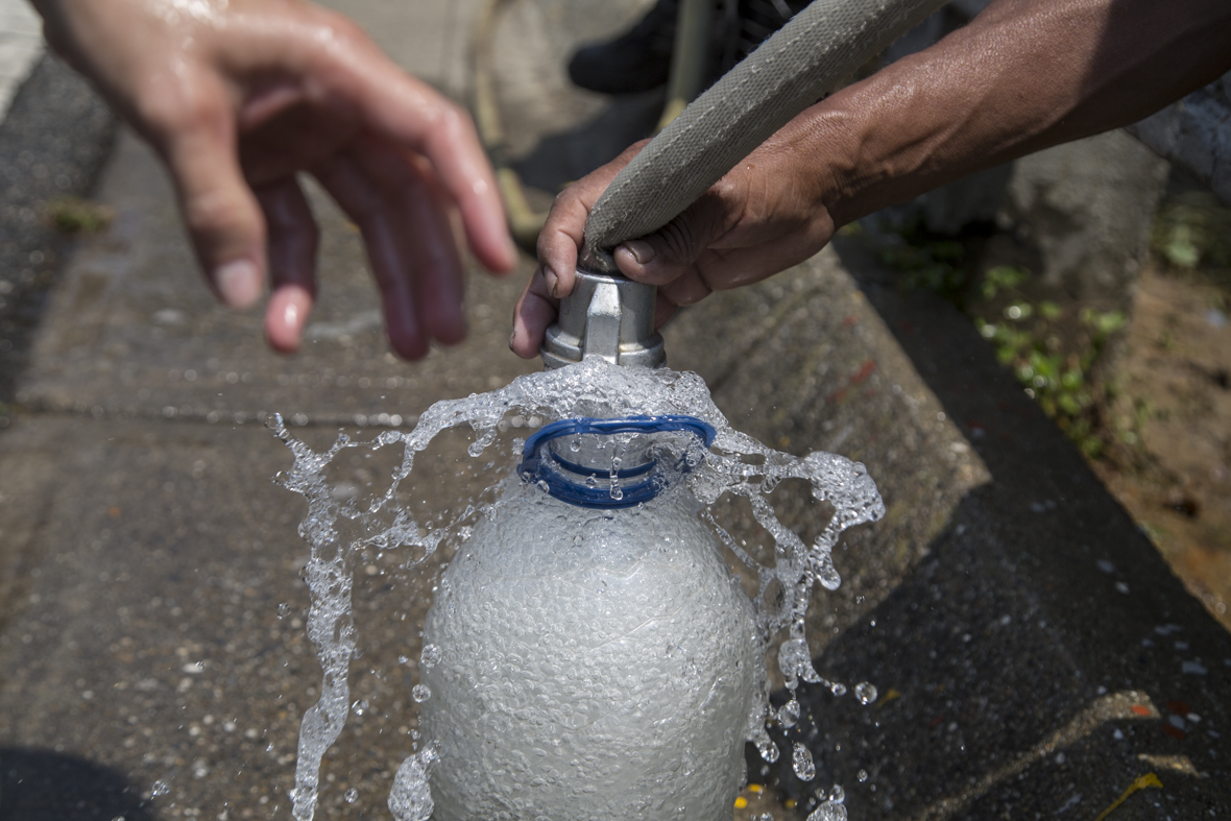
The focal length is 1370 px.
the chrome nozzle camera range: 46 centimeters.
